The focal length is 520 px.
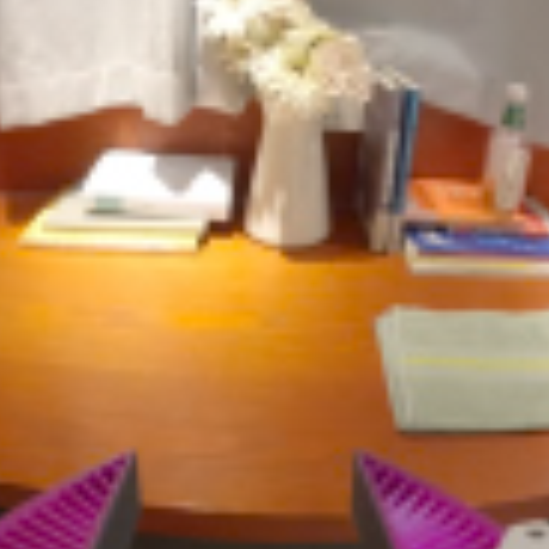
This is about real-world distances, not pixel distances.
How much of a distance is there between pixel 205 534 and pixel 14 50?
657 millimetres

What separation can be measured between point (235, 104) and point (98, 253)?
11.30 inches

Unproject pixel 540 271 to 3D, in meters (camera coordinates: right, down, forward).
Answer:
(0.397, -0.002, 0.708)

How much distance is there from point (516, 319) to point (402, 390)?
0.689ft

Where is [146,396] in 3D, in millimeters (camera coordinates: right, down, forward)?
(-123, 120, 488)

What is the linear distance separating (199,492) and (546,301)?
1.716 ft

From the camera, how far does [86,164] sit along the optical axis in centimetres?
88.3

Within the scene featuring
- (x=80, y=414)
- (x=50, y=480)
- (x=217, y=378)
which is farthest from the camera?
(x=217, y=378)

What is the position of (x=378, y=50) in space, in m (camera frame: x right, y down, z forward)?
(0.169, -0.349, 0.758)

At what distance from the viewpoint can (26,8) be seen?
605 millimetres

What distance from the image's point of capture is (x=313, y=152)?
2.333 ft

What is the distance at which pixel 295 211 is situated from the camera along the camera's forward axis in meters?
0.73

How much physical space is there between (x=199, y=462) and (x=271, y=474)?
0.06 m

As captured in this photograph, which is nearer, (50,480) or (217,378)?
(50,480)

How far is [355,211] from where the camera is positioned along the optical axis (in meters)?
0.86

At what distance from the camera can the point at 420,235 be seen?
2.432 feet

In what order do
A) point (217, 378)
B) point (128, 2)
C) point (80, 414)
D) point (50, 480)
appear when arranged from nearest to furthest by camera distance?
point (50, 480) < point (80, 414) < point (217, 378) < point (128, 2)

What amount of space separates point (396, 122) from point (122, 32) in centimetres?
44.5

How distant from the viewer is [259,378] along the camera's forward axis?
51.9cm

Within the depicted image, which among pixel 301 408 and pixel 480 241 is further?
pixel 480 241

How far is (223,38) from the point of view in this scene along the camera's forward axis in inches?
23.06

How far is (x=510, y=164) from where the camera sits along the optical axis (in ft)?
2.32

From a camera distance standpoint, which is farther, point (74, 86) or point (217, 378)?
point (74, 86)
